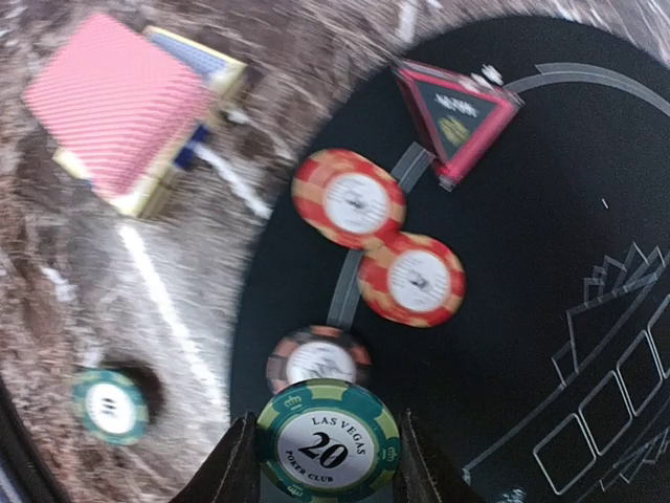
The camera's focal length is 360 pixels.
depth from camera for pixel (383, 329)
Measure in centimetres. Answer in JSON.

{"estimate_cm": 15.8}

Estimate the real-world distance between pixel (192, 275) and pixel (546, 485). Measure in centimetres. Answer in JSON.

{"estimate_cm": 22.8}

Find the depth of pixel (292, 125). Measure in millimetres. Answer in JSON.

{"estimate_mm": 169}

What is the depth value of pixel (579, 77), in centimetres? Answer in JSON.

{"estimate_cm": 17.0}

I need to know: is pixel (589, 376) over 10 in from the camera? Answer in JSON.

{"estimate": false}

